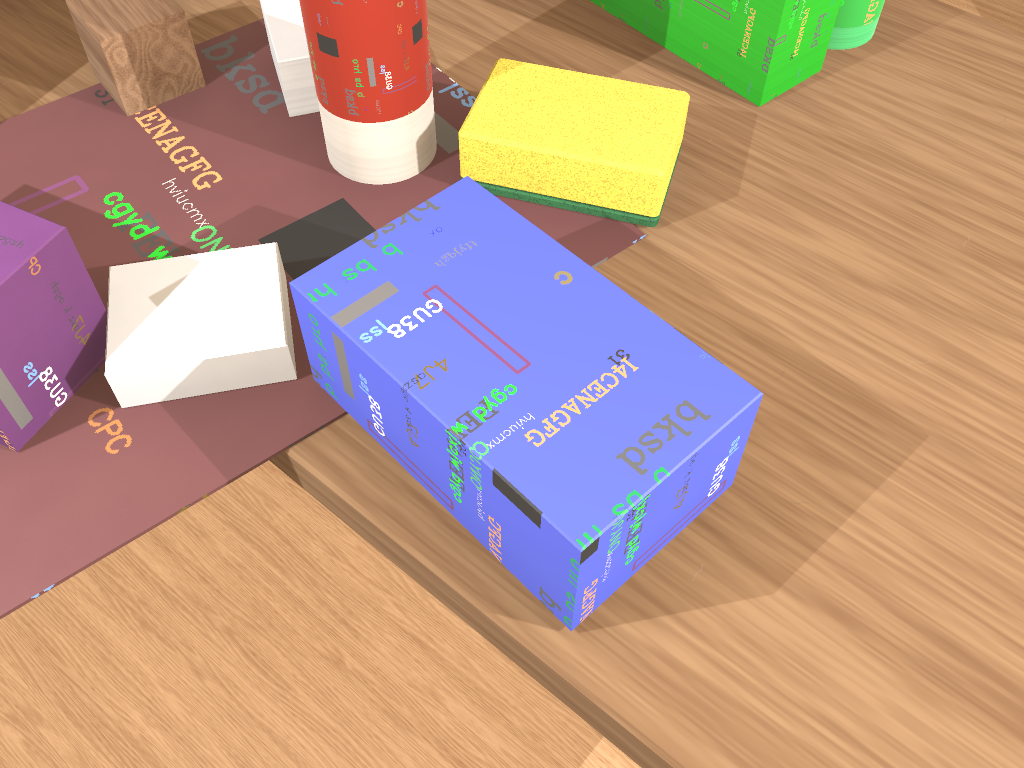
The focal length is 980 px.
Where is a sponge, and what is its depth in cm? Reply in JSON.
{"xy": [574, 141], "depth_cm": 48.7}
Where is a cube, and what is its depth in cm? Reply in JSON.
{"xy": [138, 50], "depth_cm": 53.4}
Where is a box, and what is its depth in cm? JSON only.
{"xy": [198, 325], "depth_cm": 42.8}
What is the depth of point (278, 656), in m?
1.109
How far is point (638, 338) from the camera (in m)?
0.373
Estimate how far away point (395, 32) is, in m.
0.456
